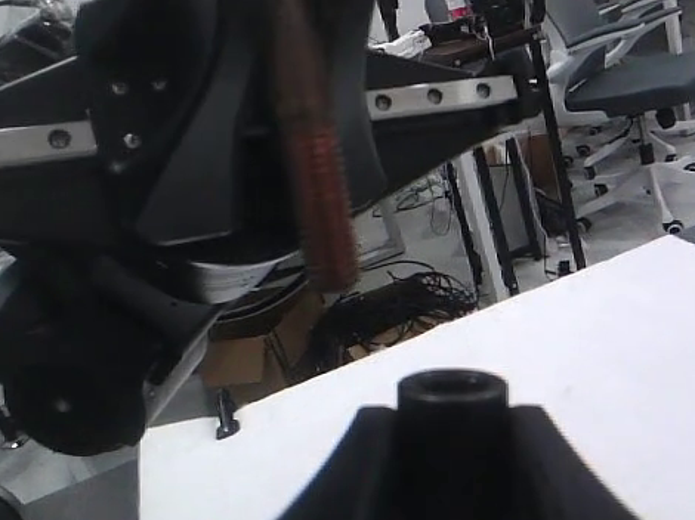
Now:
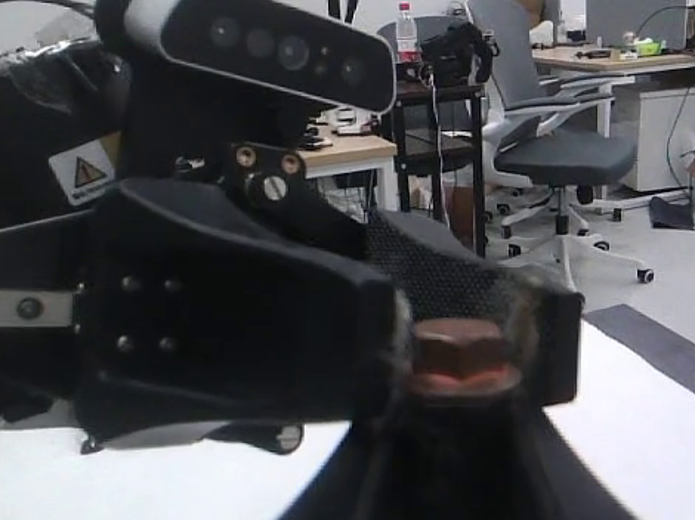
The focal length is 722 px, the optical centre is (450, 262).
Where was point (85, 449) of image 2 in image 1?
[220, 434]
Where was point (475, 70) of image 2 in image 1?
[529, 12]
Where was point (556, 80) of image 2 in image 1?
[616, 6]
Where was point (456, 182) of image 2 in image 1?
[529, 132]
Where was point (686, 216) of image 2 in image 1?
out of view
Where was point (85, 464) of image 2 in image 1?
[224, 447]
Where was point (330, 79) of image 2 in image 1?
moved
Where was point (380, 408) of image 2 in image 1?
moved
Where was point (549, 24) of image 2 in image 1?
out of view
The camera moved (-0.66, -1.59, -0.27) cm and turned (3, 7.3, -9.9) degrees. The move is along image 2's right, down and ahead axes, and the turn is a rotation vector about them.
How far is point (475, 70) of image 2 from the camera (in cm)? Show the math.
In image 1: (529, 12)
Lens distortion: small
Corrected for the turn = (529, 12) rotated by (-3, -7.3, 9.9) degrees = (474, 65)
Parallax in y = 65 − 70 = -5 px, too small to triangulate
Depth ≈ 218.3 cm
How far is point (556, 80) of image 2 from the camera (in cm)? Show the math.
In image 1: (616, 6)
Lens distortion: small
Corrected for the turn = (616, 6) rotated by (-3, -7.3, 9.9) degrees = (556, 76)
Parallax in y = 76 − 80 = -4 px, too small to triangulate
Depth ≈ 344.2 cm
